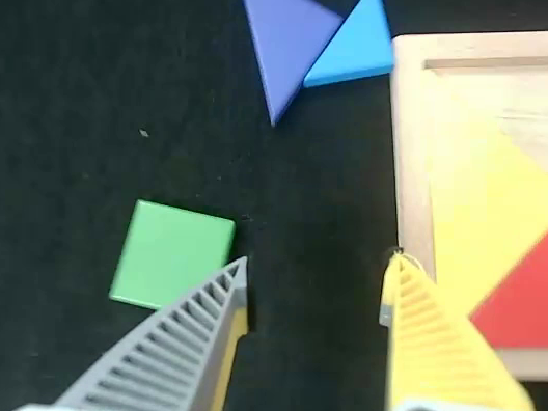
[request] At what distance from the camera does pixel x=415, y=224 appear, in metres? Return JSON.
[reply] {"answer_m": 0.165}
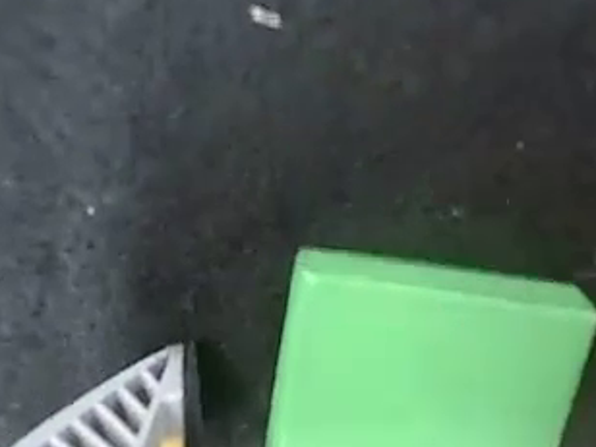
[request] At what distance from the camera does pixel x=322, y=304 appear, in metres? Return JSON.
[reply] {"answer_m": 0.104}
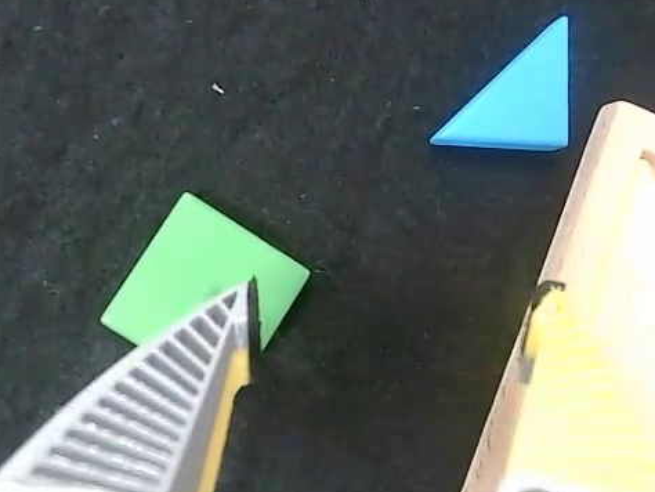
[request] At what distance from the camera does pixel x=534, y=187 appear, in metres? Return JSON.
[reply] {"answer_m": 0.169}
